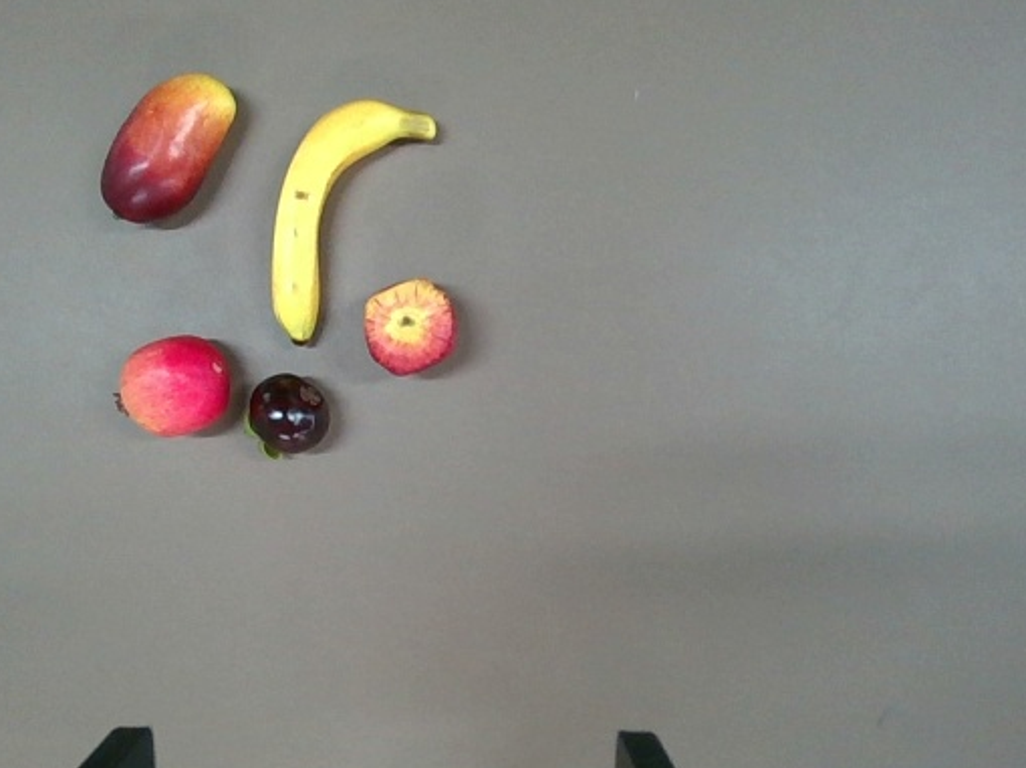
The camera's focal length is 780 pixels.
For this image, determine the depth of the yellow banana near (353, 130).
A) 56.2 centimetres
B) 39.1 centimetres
A

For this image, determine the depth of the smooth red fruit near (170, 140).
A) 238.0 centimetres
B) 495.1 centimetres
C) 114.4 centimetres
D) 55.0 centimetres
D

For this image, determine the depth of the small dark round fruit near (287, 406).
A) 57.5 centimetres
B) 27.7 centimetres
A

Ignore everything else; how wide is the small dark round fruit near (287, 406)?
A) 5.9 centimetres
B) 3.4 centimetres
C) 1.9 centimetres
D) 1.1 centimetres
A

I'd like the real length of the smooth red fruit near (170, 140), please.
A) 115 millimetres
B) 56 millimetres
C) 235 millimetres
A

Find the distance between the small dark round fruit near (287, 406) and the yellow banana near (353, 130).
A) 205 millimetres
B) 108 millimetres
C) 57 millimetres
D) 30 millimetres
A

